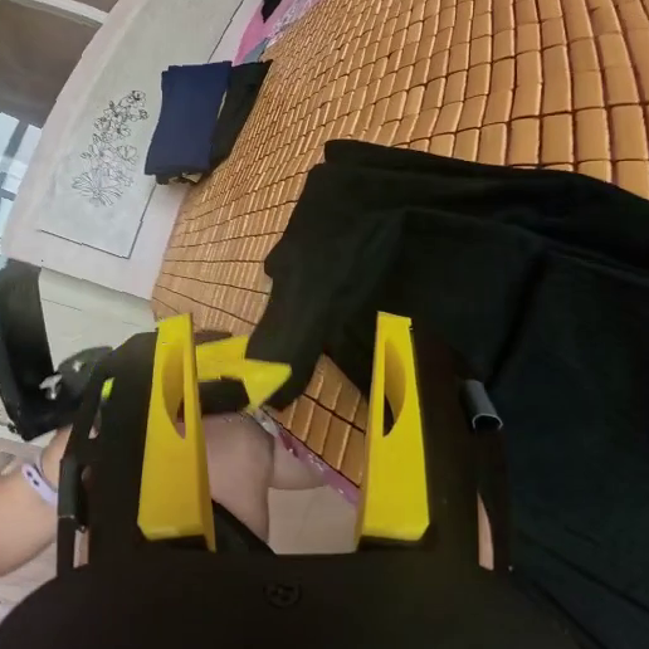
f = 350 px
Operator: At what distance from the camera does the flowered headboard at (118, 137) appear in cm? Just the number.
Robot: 91.2
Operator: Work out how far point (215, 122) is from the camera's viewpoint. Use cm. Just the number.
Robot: 76.0
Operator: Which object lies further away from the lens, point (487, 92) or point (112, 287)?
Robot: point (112, 287)
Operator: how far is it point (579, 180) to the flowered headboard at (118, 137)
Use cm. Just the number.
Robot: 121.6
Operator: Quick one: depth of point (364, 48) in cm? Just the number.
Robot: 39.3
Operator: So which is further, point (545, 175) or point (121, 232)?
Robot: point (121, 232)
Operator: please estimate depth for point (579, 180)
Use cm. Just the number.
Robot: 15.8
